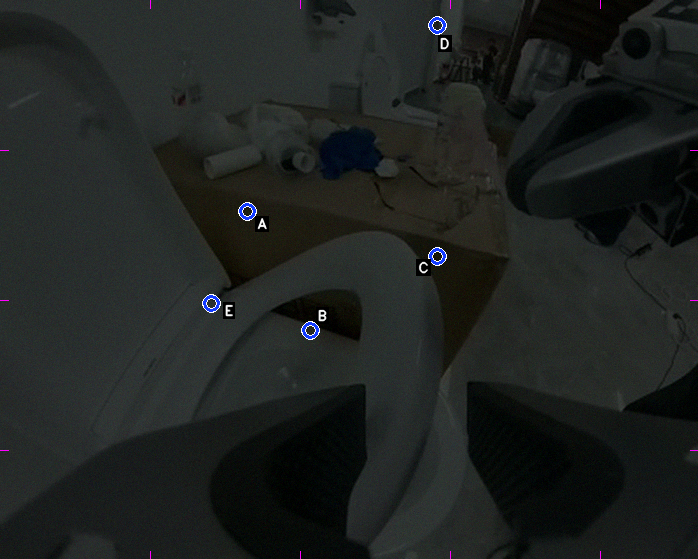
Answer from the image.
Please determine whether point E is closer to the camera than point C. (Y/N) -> N.
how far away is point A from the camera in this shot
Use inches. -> 16.9
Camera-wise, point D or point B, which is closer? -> point B
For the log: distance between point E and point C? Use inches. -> 16.7
